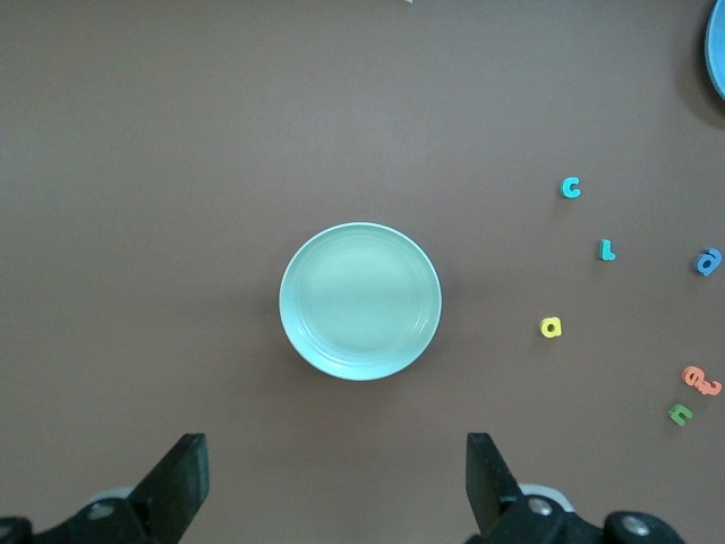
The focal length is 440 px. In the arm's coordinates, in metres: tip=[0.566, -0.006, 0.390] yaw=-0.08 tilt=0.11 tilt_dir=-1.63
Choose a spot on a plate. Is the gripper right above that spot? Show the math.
Plate: at (360, 288)
Where the gripper would land: (357, 266)
Offset right in the image ≈ 0.004 m
Offset up in the image ≈ -0.028 m
Image right, in the arm's axes = (cos(yaw), sin(yaw)) = (cos(-0.08), sin(-0.08)) = (0.997, -0.080)
Image up, in the arm's axes = (-sin(yaw), cos(yaw)) = (0.080, 0.997)
Move = offset right * image right + offset up * image up = 0.004 * (0.997, -0.080) + (-0.028) * (0.080, 0.997) = (0.002, -0.028) m
New position = tip + move = (0.566, -0.006) + (0.002, -0.028) = (0.568, -0.034) m
Distance to move = sqrt(0.002^2 + (-0.028)^2) = 0.028 m
Lined up (within 0.02 m)? 0.028 >= 0.02, so no
